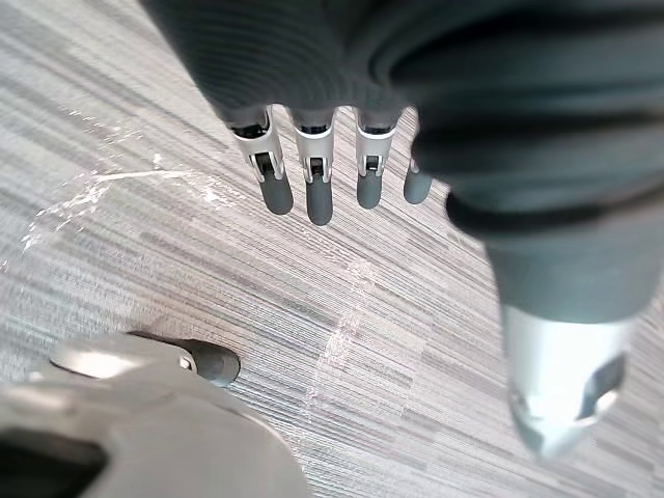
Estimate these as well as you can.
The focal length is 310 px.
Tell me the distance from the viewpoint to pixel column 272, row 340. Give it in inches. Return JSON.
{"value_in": 21.4}

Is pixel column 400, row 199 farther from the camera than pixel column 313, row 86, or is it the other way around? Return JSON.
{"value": "pixel column 400, row 199"}

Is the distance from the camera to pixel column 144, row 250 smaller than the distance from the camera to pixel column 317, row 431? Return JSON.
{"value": true}

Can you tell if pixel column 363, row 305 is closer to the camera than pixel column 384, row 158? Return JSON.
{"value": false}

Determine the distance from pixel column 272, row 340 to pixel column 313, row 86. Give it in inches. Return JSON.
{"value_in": 20.3}

